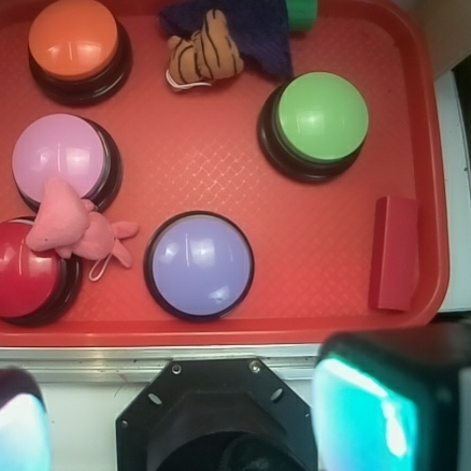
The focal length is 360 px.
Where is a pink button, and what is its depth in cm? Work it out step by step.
Location: (61, 145)
Edge pixels: (12, 162), (103, 152)
Size in pixels = sqrt((103 - 12)^2 + (162 - 152)^2) = 92 px
Physical size: about 6.8 cm
Distance from the camera = focal length * physical size / size in pixels = 360 * 6.8 / 92 = 26.6 cm
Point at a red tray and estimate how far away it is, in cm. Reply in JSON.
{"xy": [193, 156], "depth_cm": 28.9}
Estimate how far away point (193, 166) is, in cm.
28.8
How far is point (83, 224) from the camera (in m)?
0.233
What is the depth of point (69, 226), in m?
0.227
